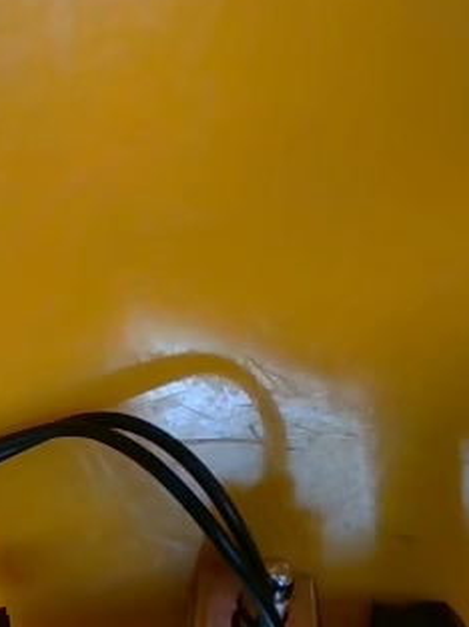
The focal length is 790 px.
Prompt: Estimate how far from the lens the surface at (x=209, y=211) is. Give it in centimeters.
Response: Estimated at 7.4 centimeters.

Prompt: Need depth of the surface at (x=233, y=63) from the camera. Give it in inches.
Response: The camera is 2.6 inches from the surface at (x=233, y=63).

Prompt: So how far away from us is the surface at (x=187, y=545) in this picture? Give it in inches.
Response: It's about 4.0 inches away.

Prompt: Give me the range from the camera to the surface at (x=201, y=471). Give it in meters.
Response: The surface at (x=201, y=471) sits about 0.090 meters away.

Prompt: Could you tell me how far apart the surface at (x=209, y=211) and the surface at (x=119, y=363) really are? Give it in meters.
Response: It comes to 0.021 meters.

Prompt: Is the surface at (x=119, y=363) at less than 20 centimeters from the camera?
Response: Yep

